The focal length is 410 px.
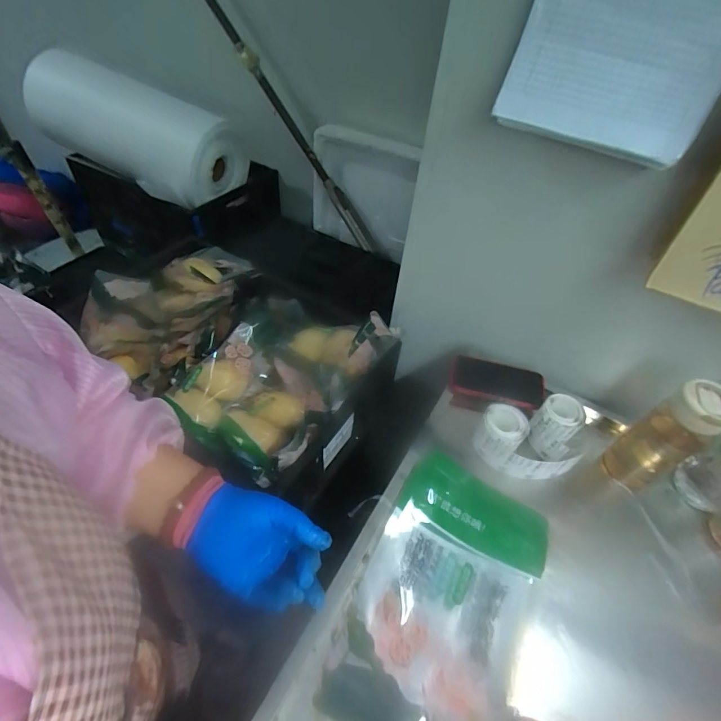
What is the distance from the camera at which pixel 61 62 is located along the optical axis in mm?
1058

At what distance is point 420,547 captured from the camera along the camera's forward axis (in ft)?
1.83

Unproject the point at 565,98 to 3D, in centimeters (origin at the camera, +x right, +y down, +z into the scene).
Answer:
(24.5, -31.3, 48.5)

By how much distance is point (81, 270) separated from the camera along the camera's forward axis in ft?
4.87

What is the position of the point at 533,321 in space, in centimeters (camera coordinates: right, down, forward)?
(33.0, -7.3, 77.2)

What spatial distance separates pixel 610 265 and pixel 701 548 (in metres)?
0.46

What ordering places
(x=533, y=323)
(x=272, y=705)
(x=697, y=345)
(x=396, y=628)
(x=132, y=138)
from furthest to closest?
1. (x=132, y=138)
2. (x=533, y=323)
3. (x=697, y=345)
4. (x=396, y=628)
5. (x=272, y=705)

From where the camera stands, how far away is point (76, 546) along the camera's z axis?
0.24 meters

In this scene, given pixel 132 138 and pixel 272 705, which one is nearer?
pixel 272 705

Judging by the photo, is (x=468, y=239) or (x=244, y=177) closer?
(x=468, y=239)

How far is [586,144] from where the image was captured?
1.603 feet

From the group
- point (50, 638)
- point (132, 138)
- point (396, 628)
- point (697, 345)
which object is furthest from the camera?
point (132, 138)

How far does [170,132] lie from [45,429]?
1118 mm

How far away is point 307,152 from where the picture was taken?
3.715 feet

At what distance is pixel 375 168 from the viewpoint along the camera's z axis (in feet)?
3.76

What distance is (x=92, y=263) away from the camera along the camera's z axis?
1475 millimetres

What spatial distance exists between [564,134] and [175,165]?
1.04m

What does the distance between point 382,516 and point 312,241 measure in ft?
3.11

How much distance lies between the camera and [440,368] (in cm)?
92.2

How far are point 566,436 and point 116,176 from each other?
1319mm

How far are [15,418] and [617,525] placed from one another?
2.682 feet

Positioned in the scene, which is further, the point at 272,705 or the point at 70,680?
the point at 272,705

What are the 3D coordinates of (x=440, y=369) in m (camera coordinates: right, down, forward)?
(0.181, 0.020, 0.923)
